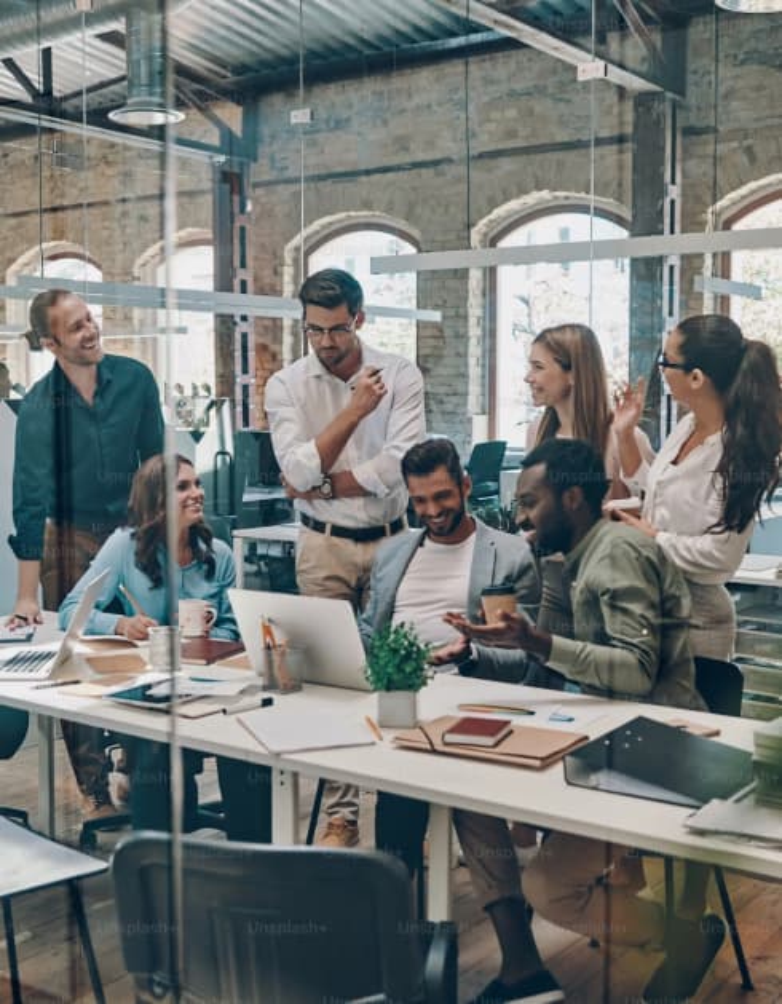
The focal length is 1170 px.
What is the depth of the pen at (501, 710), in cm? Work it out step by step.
Edges: (458, 706), (535, 711)
Real span across the view: about 14.9 cm
Span in the image = sqrt((535 - 458)^2 + (711 - 706)^2) = 77 px
Distance = focal length * real span / span in the image = 1170 * 14.9 / 77 = 226.4 cm
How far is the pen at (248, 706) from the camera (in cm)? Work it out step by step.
Edges: (223, 710), (274, 699)
Real span across the view: about 10.1 cm
Span in the image = sqrt((274 - 223)^2 + (710 - 699)^2) = 52 px
Distance = focal length * real span / span in the image = 1170 * 10.1 / 52 = 227.2 cm
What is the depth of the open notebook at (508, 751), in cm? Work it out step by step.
Edges: (396, 732), (561, 759)
Real span across the view: about 28.3 cm
Span in the image = sqrt((561 - 396)^2 + (759 - 732)^2) = 167 px
Distance = focal length * real span / span in the image = 1170 * 28.3 / 167 = 198.3 cm
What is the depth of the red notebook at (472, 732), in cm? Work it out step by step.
Edges: (444, 730), (509, 734)
Real span across the view: about 11.1 cm
Span in the image = sqrt((509 - 444)^2 + (734 - 730)^2) = 65 px
Distance = focal length * real span / span in the image = 1170 * 11.1 / 65 = 199.8 cm
